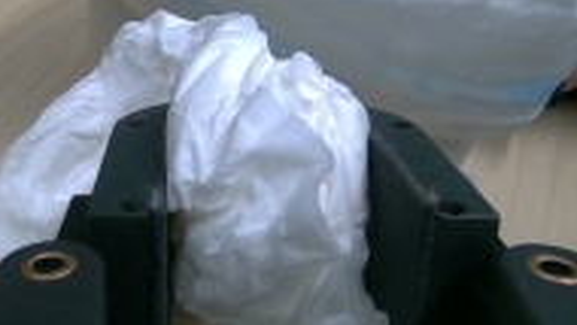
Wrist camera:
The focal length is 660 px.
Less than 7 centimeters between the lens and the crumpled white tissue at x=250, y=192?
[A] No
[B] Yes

[A]

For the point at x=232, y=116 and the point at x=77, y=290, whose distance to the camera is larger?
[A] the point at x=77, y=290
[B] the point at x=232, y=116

[B]

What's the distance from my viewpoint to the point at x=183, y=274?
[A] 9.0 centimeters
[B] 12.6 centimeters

[A]

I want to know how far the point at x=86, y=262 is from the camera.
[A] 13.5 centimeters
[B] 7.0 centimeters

[B]

